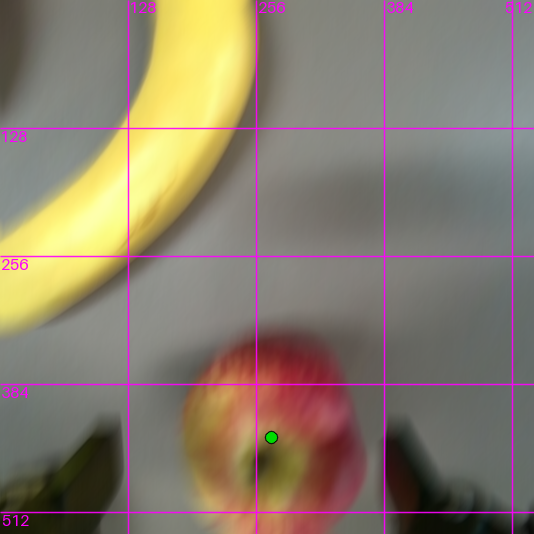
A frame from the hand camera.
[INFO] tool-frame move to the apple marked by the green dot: 0.3in right; 0.5in up; 0.5in back
